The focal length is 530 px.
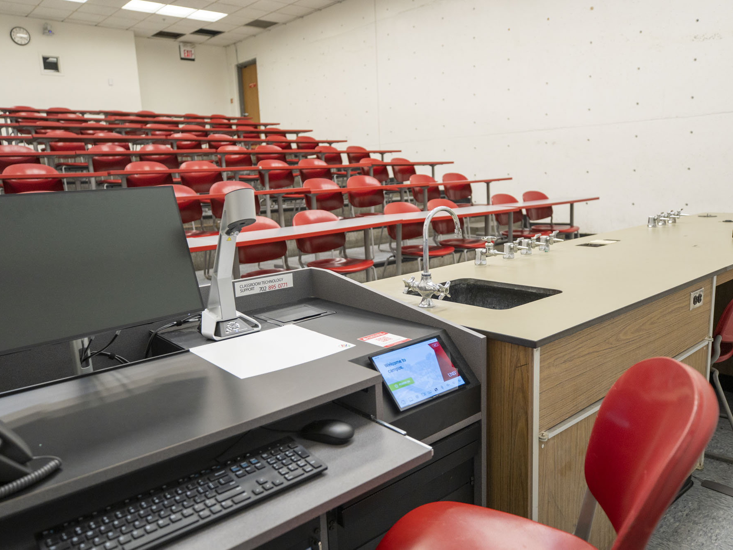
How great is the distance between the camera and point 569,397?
1328mm

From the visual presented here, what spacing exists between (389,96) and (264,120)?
365cm

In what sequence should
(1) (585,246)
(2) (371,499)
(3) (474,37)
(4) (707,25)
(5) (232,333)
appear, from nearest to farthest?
(2) (371,499), (5) (232,333), (1) (585,246), (4) (707,25), (3) (474,37)

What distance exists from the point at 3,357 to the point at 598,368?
141cm

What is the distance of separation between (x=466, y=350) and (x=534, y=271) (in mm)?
798

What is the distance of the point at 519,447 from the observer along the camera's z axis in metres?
1.27

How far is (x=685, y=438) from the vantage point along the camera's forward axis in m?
0.65

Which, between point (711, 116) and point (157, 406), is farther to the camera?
point (711, 116)

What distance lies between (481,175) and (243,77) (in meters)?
6.53

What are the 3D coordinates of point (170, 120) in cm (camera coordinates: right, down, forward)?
(-305, -240, 819)

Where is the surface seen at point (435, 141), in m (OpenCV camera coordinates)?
(0.98, -1.90, 7.55)

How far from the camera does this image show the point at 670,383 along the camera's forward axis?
2.58 ft

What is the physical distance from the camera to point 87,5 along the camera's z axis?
8.11m

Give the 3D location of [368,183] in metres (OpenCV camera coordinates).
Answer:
(0.01, -0.81, 4.74)

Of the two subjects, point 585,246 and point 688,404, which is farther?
point 585,246

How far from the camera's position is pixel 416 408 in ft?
3.77

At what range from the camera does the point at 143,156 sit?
572cm

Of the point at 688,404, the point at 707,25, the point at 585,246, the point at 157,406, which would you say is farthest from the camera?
the point at 707,25

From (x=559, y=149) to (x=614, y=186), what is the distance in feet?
2.55

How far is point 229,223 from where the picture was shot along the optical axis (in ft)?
3.91

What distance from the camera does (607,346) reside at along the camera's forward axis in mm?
1422

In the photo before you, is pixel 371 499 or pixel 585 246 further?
pixel 585 246

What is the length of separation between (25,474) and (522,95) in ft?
21.8
